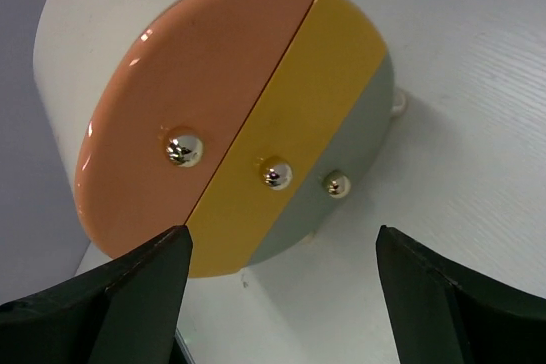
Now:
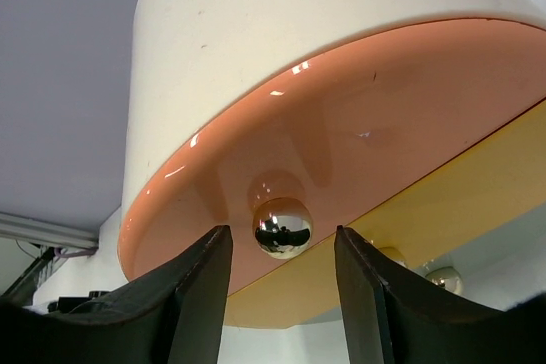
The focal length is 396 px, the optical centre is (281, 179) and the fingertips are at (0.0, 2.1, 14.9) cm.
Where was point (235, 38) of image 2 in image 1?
[105, 41]
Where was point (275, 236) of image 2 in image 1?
[180, 152]
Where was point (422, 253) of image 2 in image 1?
[303, 158]
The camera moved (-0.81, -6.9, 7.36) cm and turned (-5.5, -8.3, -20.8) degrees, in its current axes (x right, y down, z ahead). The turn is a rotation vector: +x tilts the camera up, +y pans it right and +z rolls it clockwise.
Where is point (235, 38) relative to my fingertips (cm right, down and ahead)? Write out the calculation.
In image 1: (105, 41)
Lens distortion: small
With the camera's turn undone = (105, 41) rotated by (5.5, 8.3, 20.8) degrees = (229, -40)
Shift in y = -40 − 38 = -78 px
Pixels from centre = -40 − 179 = -219 px
Depth = (focal length × move down − pixels from centre × move ahead) / shift = (396 × (-6.9) − (-219) × 7.36) / (-78) = (-2732.4 − (-1611.84)) / (-78) = -1120.56 / (-78) = 14.4 cm
Right of the camera = (x − centre x) × depth / focal length = (235 − 281) × 14.4 / 396 = -1.7 cm
Down from the camera = (y − centre y) × depth / focal length = (38 − 179) × 14.4 / 396 = -5.1 cm
From the fingertips = (right, down, depth) − fingertips = (-1.7, -5.1, 14.4) − (0.0, 2.1, 14.9) = (-1.7, -7.2, -0.5) cm
Is that point where the fingertips would close? no
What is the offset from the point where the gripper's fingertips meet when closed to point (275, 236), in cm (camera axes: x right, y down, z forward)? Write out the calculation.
In image 1: (180, 152)
Lens distortion: small
With the camera's turn undone = (180, 152) rotated by (5.5, 8.3, 20.8) degrees = (260, 92)
Shift in y = 92 − 236 = -144 px
Pixels from centre = 92 − 179 = -87 px
Depth = (focal length × move down − pixels from centre × move ahead) / shift = (396 × (-6.9) − (-87) × 7.36) / (-144) = (-2732.4 − (-640.32)) / (-144) = -2092.08 / (-144) = 14.5 cm
Right of the camera = (x − centre x) × depth / focal length = (275 − 281) × 14.5 / 396 = -0.2 cm
Down from the camera = (y − centre y) × depth / focal length = (236 − 179) × 14.5 / 396 = 2.1 cm
From the fingertips = (right, down, depth) − fingertips = (-0.2, 2.1, 14.5) − (0.0, 2.1, 14.9) = (-0.2, 0.0, -0.4) cm
Is that point where the fingertips would close? yes
